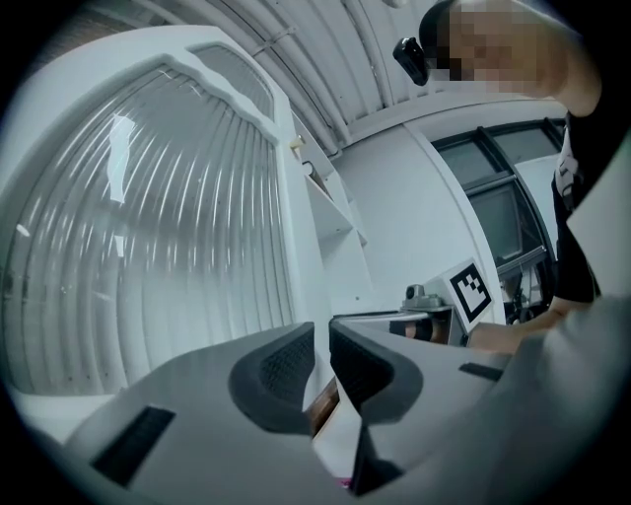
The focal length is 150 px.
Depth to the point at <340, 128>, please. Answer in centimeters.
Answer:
96.2 centimeters.
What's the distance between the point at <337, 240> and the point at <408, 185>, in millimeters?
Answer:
920 millimeters.
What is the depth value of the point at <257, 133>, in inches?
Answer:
6.4 inches.
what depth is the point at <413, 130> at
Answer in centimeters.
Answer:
105.3 centimeters.
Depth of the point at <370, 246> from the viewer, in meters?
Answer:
1.095 meters.
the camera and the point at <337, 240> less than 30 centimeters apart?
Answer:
No.
